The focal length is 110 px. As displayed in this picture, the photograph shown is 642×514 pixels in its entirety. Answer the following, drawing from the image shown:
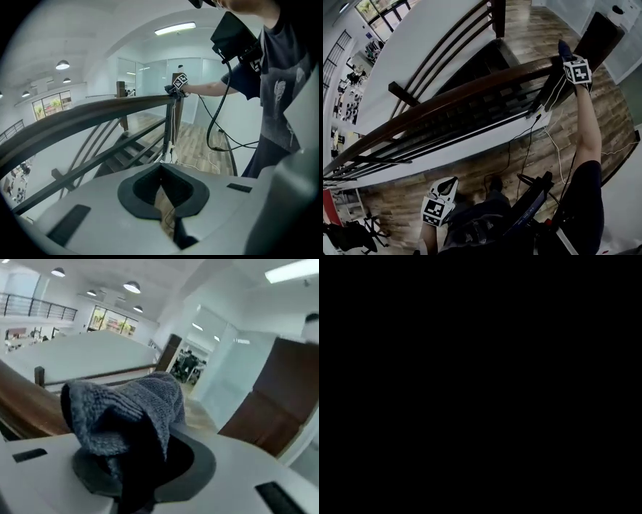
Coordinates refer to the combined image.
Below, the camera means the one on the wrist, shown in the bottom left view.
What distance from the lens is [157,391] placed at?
0.10 meters

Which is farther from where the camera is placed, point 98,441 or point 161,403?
point 161,403

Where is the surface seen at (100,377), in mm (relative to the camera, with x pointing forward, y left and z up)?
(1539, 899, 126)

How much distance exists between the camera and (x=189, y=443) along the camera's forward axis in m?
0.07

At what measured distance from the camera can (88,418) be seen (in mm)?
54

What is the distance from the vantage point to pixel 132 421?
70 mm

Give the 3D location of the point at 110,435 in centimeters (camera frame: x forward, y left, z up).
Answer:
(6.8, 3.2, -3.4)

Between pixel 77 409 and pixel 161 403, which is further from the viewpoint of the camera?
pixel 161 403

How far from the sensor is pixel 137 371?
1.54 m

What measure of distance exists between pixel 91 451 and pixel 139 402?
0.05 meters

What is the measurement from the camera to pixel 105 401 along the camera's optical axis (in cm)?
6.1

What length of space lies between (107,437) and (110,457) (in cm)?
1.8

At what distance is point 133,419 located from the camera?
69 mm

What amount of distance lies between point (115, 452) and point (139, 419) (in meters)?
0.03

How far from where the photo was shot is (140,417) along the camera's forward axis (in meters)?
0.07
